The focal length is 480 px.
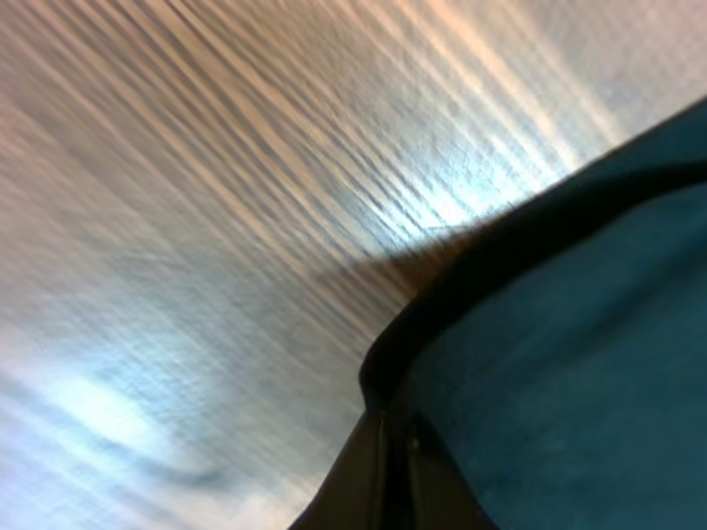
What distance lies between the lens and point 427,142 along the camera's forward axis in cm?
13.7

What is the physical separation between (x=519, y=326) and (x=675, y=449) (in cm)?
8.4

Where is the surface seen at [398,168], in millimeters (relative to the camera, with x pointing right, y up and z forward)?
(13, 28, 138)

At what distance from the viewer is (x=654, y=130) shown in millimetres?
140

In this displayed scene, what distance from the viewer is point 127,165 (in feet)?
0.439

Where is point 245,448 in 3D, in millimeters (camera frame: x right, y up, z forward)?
(-33, -57, 151)

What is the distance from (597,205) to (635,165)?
17mm

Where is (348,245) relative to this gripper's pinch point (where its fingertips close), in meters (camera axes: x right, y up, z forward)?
(-0.009, 0.040, 0.047)

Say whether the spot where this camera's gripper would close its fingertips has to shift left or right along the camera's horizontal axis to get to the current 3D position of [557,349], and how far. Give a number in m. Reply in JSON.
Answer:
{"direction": "right", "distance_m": 0.057}

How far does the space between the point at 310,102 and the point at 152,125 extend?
0.138ft

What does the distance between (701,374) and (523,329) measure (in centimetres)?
7.3

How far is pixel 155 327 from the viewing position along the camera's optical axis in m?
0.143

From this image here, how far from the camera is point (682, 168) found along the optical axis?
0.140 meters

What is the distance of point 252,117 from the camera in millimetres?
133

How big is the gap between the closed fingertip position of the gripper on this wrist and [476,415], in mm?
66

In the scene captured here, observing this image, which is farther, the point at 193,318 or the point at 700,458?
the point at 700,458

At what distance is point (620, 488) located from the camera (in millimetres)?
165

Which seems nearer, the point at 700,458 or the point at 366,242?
the point at 366,242

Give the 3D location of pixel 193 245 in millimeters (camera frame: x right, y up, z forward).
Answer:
(-44, 6, 139)

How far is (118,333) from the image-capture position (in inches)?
5.60

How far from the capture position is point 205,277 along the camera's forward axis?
0.141 m

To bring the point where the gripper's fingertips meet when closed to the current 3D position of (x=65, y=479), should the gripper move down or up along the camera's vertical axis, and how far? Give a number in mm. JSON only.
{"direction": "down", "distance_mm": 30}

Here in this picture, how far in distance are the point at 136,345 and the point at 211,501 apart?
0.181 ft

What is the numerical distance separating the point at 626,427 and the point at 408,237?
104 mm
